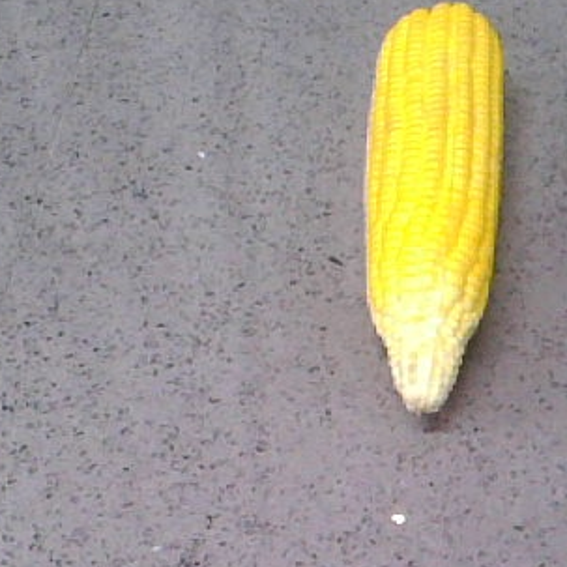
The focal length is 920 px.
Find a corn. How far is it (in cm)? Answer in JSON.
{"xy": [433, 188], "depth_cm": 31.2}
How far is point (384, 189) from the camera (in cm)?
32.1
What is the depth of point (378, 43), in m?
0.424
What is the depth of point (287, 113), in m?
0.399
